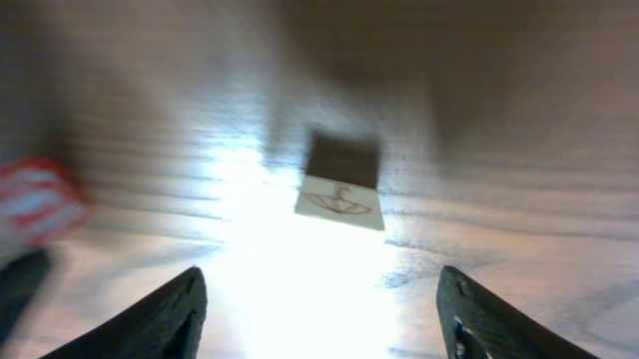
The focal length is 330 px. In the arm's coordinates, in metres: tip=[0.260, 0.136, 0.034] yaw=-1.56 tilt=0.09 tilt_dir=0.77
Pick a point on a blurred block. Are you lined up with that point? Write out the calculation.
Blurred block: at (339, 200)
Where the gripper would land: (324, 218)
Offset right in the picture ~ 0.006 m
Offset up in the picture ~ 0.014 m
Picture right, in the arm's axes = (cos(yaw), sin(yaw)) = (cos(-1.56), sin(-1.56)) = (0.011, -1.000)
Picture up, in the arm's axes = (-sin(yaw), cos(yaw)) = (1.000, 0.011)
Move = offset right * picture right + offset up * picture up = 0.006 * (0.011, -1.000) + 0.014 * (1.000, 0.011) = (0.014, -0.006) m
Target = tip + move = (0.260, 0.136) + (0.014, -0.006) = (0.274, 0.130) m
Length of the move = sqrt(0.014**2 + (-0.006)**2) = 0.015 m
Lined up (within 0.02 m)? 0.015 < 0.02, so yes
